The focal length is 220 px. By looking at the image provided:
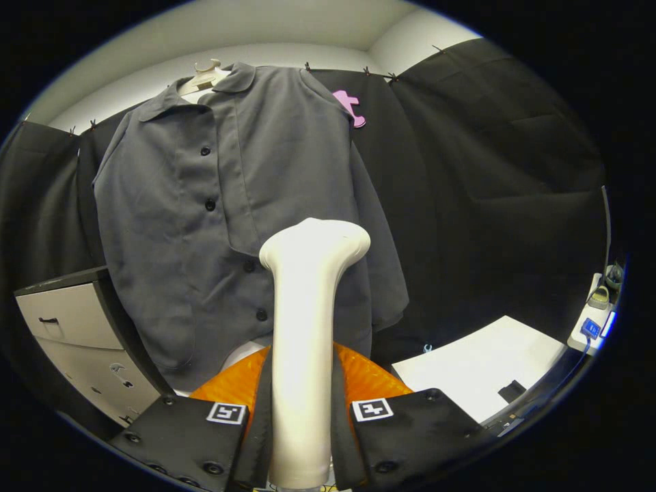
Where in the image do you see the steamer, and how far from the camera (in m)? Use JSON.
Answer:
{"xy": [305, 328], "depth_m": 0.115}

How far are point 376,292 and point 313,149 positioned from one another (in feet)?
0.84

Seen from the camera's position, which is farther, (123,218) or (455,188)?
(455,188)

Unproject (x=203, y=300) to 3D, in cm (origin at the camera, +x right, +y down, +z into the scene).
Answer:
(-16.8, 8.5, 26.2)

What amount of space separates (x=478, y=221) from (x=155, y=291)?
3.767 feet

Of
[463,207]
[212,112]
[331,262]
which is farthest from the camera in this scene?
[463,207]

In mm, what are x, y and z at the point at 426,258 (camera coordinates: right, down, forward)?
(493, 66, 1036)

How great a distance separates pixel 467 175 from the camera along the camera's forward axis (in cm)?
85.7

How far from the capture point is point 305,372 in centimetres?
9.4

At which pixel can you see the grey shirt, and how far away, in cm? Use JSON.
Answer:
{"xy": [226, 225], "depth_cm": 26.6}

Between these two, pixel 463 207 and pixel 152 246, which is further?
pixel 463 207

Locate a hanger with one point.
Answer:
(204, 76)

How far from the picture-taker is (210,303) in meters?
0.26

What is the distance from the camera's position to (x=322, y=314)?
0.12 metres

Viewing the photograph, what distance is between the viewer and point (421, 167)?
1.02 metres

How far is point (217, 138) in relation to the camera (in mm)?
271

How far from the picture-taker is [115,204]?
0.22 meters

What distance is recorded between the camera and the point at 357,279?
0.965 feet

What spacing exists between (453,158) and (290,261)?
109.9 centimetres

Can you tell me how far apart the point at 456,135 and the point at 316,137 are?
0.97 m
